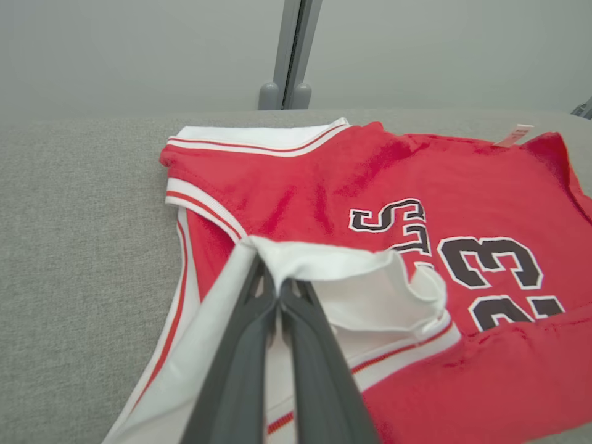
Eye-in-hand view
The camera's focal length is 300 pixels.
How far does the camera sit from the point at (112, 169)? 23.3 centimetres
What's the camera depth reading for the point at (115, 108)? 57.8 centimetres
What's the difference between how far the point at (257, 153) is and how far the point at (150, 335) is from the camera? 9.6 centimetres
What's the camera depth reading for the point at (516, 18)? 68.9 centimetres
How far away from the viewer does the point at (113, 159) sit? 24.3 centimetres
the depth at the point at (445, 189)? 27.5 centimetres
